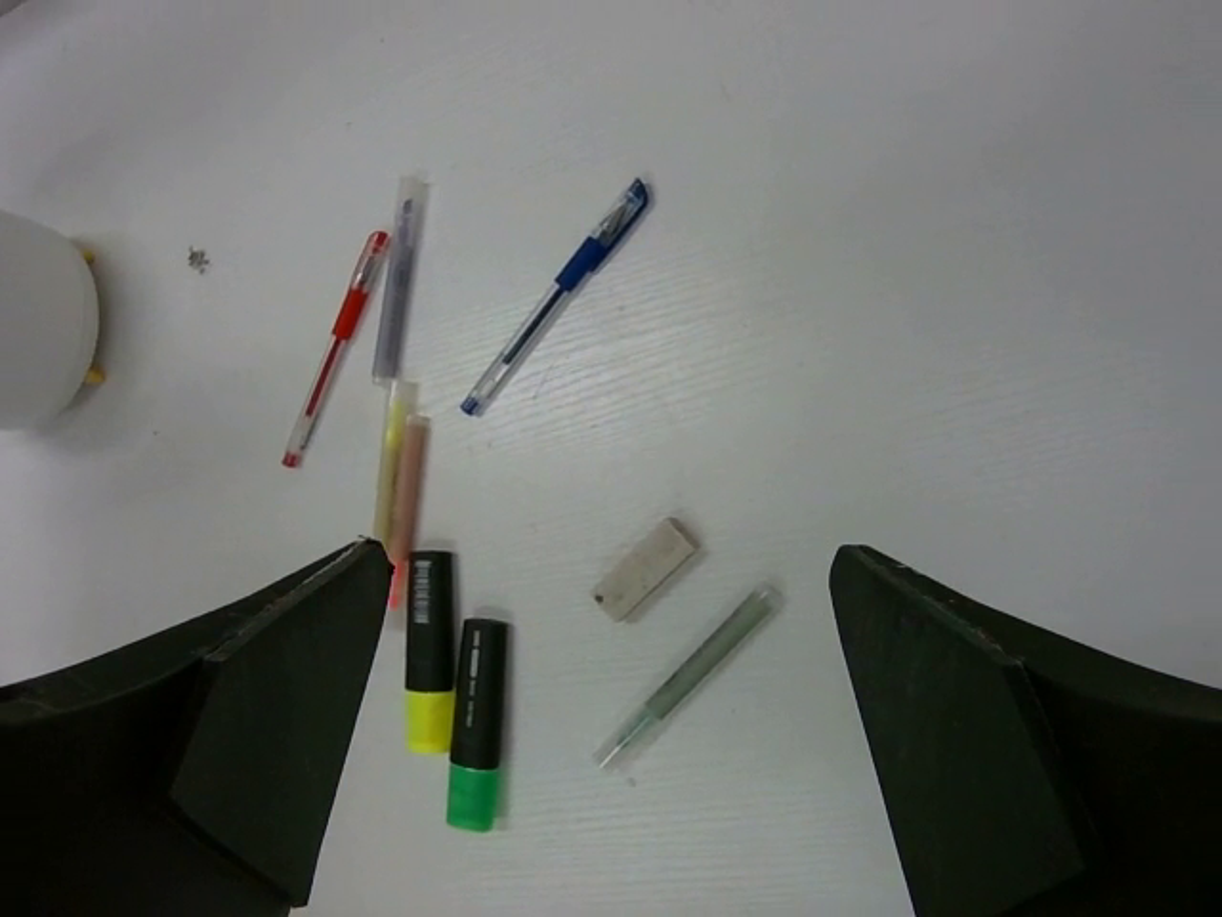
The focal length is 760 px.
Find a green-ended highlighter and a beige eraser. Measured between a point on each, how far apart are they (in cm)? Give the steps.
Green-ended highlighter: pixel (472, 801), depth ≈ 37.4 cm
Beige eraser: pixel (669, 545), depth ≈ 34.8 cm
Gap in the image plane ≈ 16.3 cm
Depth gap = 37.4 - 34.8 = 2.6 cm
Straight-line distance = √(gap in the image plane² + depth gap²) = √(16.3² + 2.6²) = 16.5 cm
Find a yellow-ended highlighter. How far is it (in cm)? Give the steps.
Location: (430, 568)
Edges: (428, 753), (432, 551)
Apparent size = √((432 - 428)² + (753 - 551)²) = 202 px
Real size ≈ 10.4 cm
Depth = focal length × real size / apparent size = 760 × 10.4 / 202 = 39.1 cm
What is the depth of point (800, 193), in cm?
34.2
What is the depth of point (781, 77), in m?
0.348
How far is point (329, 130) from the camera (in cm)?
45.2
